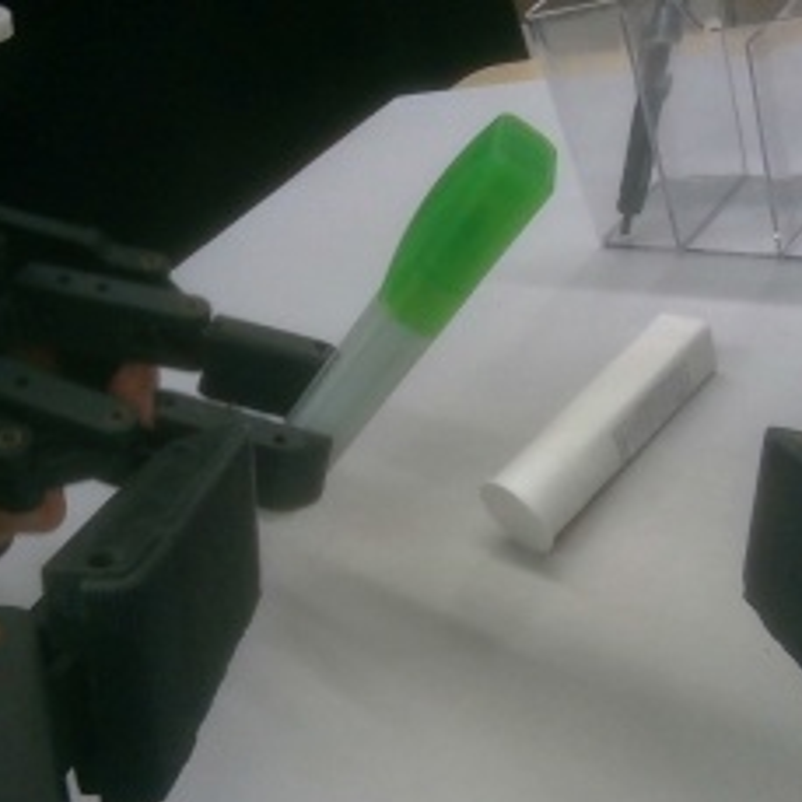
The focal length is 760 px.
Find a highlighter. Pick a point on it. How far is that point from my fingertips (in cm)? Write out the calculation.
Where the fingertips would meet: pixel (493, 465), depth ~ 11.2 cm
Highlighter: pixel (446, 246), depth ~ 14.1 cm
Forward = object depth - fingertip depth = 14.1 - 11.2 = 2.9 cm
Right of the fingertips ~ -0.6 cm
Down from the fingertips ~ -3.9 cm
Total distance = sqrt(forward**2 + right**2 + down**2) = sqrt(2.9**2 + (-0.6)**2 + (-3.9)**2) = 4.9 cm
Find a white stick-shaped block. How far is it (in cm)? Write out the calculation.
Pixel: (604, 429)
Edge pixels: (504, 532), (709, 326)
Span in the image = sqrt((709 - 504)**2 + (532 - 326)**2) = 291 px
True span ~ 9.2 cm
Depth = focal length * true span / span in the image = 760 * 9.2 / 291 = 24.0 cm
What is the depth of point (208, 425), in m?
0.17
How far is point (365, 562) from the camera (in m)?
0.25
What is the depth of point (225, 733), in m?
0.22
